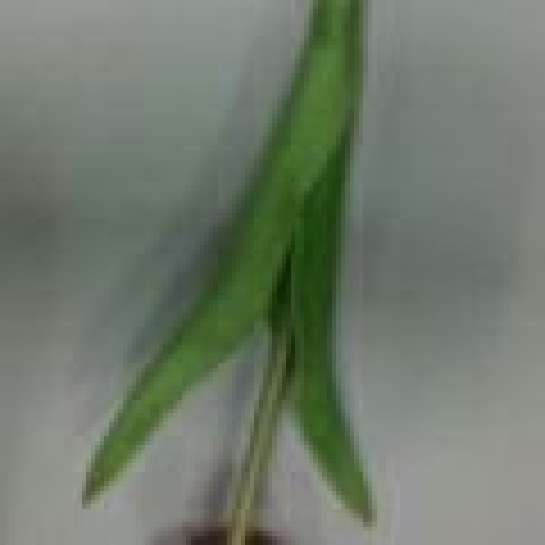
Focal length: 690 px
If you measured from the camera, would the spot at pixel x=224, y=520 or the leaves at pixel x=274, y=261 be closer?
the leaves at pixel x=274, y=261
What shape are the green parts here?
They are long and narrow, tapering to points at their lower ends.
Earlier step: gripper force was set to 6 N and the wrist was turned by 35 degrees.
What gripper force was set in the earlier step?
The gripper force was set to 6 N.
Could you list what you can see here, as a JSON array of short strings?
["green leaves", "pale green stem", "dark reddish-brown object at the bottom edge", "plain grey background"]
distance from camera to the spot at pixel x=206, y=470?
171 millimetres
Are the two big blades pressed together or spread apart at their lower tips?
They are spread apart at their lower tips.
I need to know: is the spot at pixel x=215, y=274 over 100 millimetres from the camera?
yes
